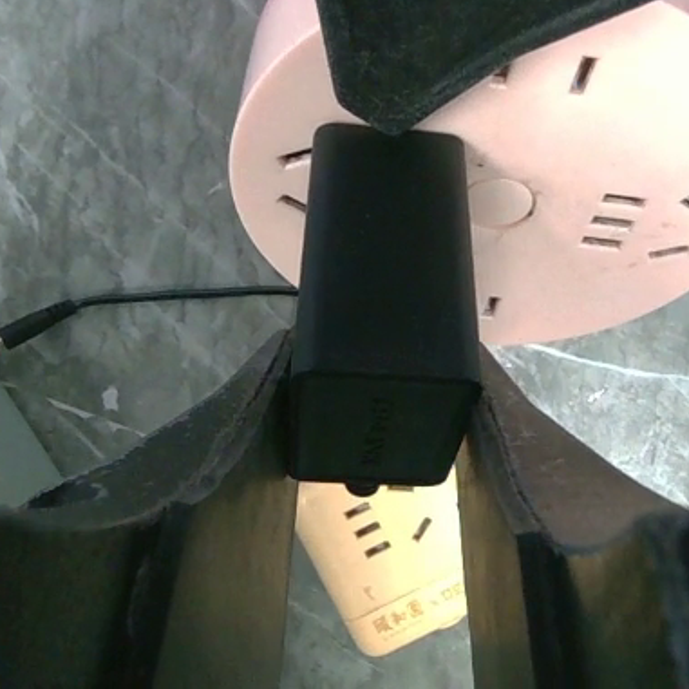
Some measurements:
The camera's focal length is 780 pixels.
If the image's left-right axis were kept as is, which side of the black plug would the round pink socket be on: left or right?
(A) left
(B) right
Answer: B
After turning the picture upside down, would the black plug end up nearer the top edge than the round pink socket?
(A) no
(B) yes
Answer: B
Which side border of the image, right or left, has more space between it and the round pink socket?
(A) right
(B) left
Answer: B
If objects in the photo were listed from top to bottom, which of the black plug or the round pink socket would come later?
(A) the round pink socket
(B) the black plug
Answer: B
